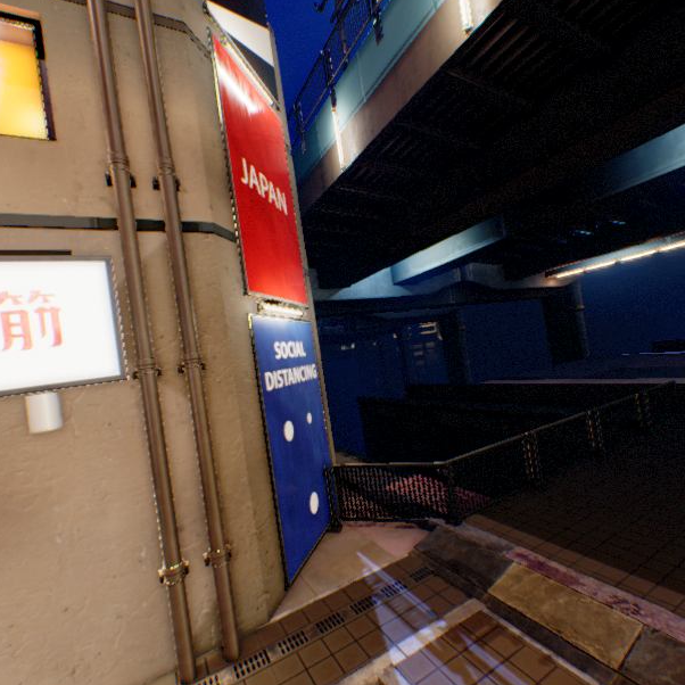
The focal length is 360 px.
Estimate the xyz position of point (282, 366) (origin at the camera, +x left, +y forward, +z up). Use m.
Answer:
(1.10, 6.65, -0.45)

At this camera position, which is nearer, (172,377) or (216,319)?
(172,377)

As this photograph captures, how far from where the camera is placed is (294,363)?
715 cm

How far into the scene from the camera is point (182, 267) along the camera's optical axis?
4.73 m

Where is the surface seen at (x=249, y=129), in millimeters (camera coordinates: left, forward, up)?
(1736, 6849, 3974)

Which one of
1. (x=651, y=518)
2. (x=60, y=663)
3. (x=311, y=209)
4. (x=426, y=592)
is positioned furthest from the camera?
(x=311, y=209)

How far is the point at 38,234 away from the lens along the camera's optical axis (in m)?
4.34

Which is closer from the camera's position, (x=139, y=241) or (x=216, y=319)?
(x=139, y=241)

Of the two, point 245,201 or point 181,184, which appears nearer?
point 181,184

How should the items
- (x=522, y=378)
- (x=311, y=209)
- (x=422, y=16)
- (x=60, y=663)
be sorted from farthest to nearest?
1. (x=522, y=378)
2. (x=311, y=209)
3. (x=422, y=16)
4. (x=60, y=663)

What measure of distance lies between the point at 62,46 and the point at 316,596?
8365 mm

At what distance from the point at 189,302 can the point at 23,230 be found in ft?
6.54

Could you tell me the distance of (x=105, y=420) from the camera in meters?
4.46

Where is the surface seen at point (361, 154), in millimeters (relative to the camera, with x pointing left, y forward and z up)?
(-533, 10668, 5453)

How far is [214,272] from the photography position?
528cm

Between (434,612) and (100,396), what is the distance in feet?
17.1

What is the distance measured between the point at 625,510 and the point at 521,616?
11.1 feet

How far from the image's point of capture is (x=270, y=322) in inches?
254

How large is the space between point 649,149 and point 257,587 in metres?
16.3

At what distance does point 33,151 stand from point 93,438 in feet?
11.6

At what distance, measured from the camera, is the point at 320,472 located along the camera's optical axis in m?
7.57

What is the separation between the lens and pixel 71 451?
4.27 meters

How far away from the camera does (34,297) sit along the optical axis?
408 cm
